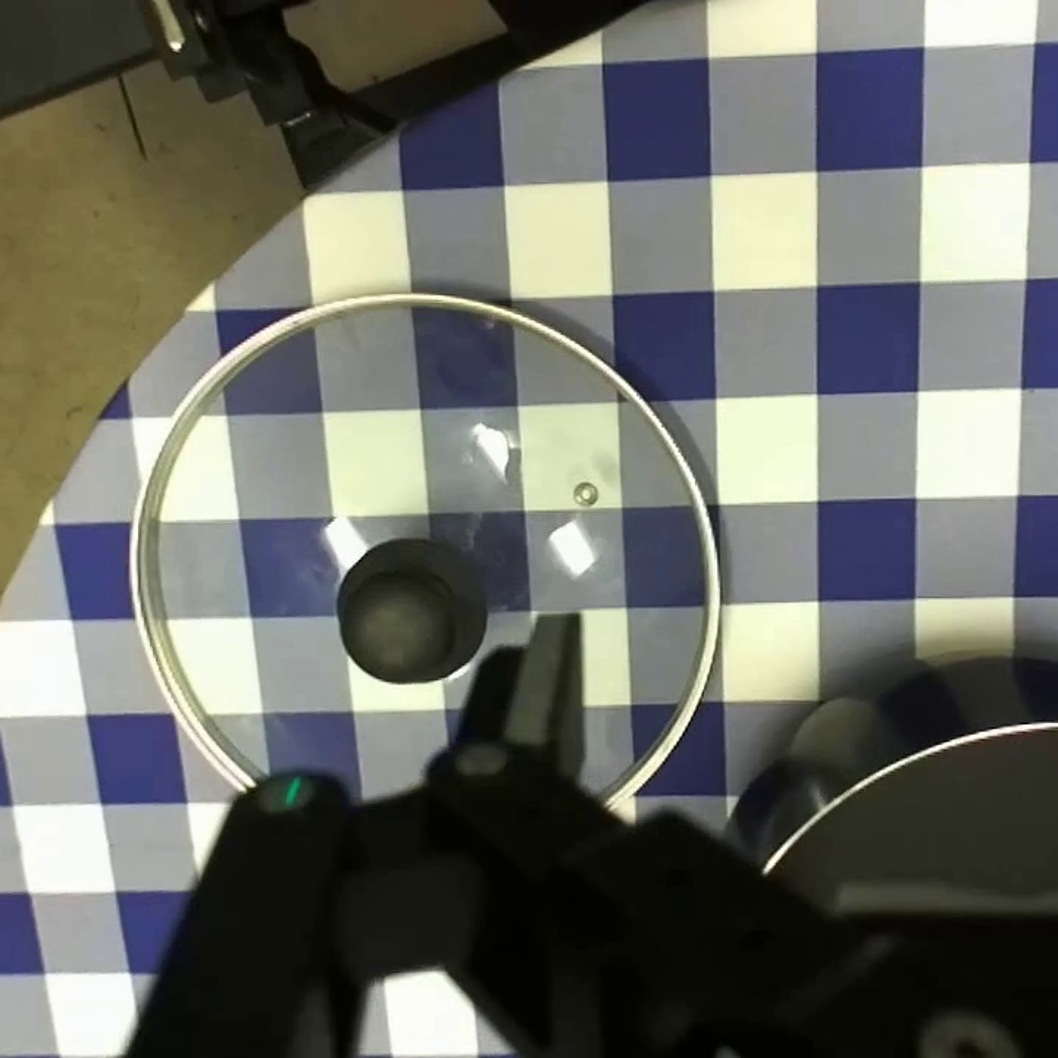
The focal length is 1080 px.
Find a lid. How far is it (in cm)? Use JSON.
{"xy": [418, 487], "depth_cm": 44.8}
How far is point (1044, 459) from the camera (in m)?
0.43
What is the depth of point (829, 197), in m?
0.41
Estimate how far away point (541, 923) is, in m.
0.10
